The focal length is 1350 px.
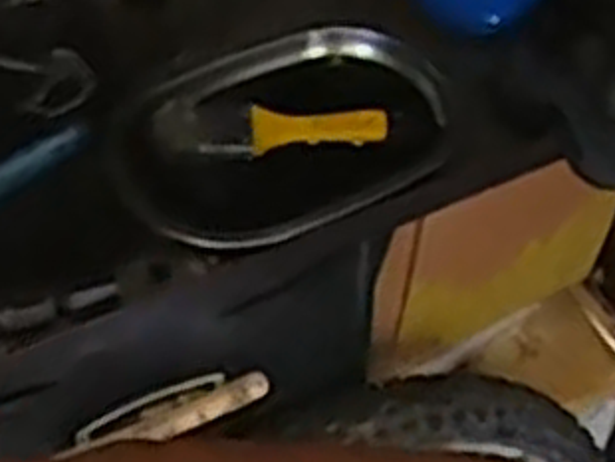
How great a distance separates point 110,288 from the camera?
2.503 ft

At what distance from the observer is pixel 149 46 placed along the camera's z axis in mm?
941

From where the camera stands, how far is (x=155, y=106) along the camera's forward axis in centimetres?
84.5

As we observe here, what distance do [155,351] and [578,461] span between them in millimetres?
430

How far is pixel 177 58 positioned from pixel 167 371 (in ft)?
0.729

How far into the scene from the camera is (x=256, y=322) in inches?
33.68

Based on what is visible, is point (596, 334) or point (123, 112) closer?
point (123, 112)

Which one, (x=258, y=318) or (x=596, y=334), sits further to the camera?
(x=596, y=334)

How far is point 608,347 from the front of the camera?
1.314 meters

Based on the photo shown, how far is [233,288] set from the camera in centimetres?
82.0

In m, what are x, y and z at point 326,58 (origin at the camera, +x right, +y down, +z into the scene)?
(0.012, -0.114, 0.888)

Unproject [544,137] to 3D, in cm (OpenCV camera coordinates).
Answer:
(14.9, -5.8, 84.1)

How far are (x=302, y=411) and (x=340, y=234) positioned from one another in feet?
0.499

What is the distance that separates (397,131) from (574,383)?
48.4 centimetres

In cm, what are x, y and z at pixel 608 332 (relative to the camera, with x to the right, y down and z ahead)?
(30.2, 10.2, 134.8)

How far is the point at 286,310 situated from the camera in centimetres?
86.1

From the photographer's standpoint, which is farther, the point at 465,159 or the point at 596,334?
the point at 596,334

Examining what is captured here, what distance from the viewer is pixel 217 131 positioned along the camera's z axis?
84.7 centimetres

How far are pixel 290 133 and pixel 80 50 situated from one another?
0.531ft

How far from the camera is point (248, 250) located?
0.784 meters

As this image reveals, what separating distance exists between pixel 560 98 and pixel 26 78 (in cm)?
34.3
